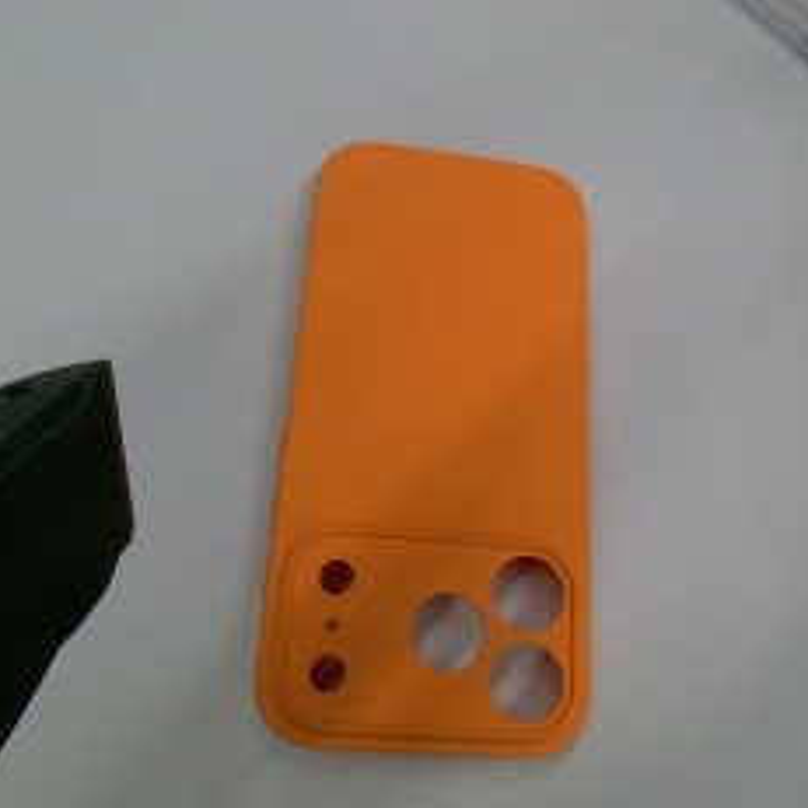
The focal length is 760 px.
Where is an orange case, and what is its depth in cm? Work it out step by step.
Position in the image: (435, 438)
Edges: (420, 751), (443, 154)
Apparent span = √((443 − 420)² + (751 − 154)²) = 597 px
Actual span ≈ 15.1 cm
Distance from the camera = focal length × actual span / apparent span = 760 × 15.1 / 597 = 19.2 cm
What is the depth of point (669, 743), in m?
0.184
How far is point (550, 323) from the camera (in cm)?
20.1
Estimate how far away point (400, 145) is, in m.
0.211
